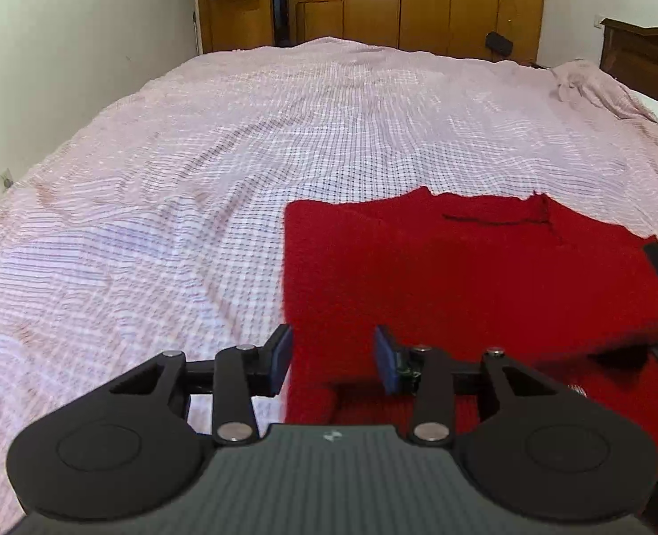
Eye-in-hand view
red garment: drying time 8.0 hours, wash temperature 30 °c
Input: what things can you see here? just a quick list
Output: bed with a checked cover, red garment, wooden furniture, black gripper
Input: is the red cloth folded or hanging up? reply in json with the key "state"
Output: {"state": "folded"}
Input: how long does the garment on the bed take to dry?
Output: it takes 8.0 hours to dry.
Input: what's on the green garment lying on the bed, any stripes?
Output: the garment on the bed is actually red, and it looks plain with no stripes.
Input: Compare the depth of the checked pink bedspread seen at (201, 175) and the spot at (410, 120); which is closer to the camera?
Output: checked pink bedspread seen at (201, 175)
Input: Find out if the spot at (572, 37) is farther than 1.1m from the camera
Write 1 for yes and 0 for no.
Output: 1
